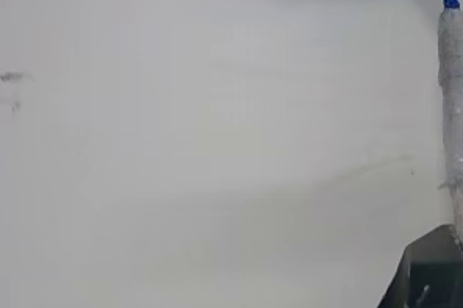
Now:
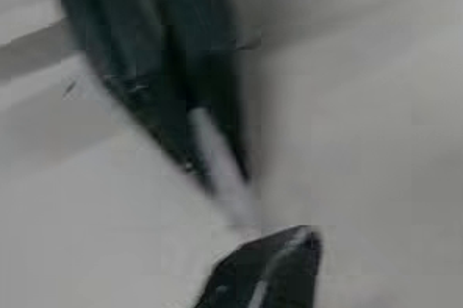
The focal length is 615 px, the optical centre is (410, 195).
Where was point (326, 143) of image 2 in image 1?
out of view
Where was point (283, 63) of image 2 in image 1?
out of view
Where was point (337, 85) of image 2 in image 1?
out of view
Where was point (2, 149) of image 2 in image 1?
out of view
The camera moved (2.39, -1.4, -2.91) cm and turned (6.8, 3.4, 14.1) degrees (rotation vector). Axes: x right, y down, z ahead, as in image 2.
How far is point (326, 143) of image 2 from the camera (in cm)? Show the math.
Match in image 1: out of view, so can't triangulate
Estimated depth ≈ 15.9 cm
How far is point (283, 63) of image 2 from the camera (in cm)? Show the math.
Match in image 1: out of view, so can't triangulate
Estimated depth ≈ 17.3 cm
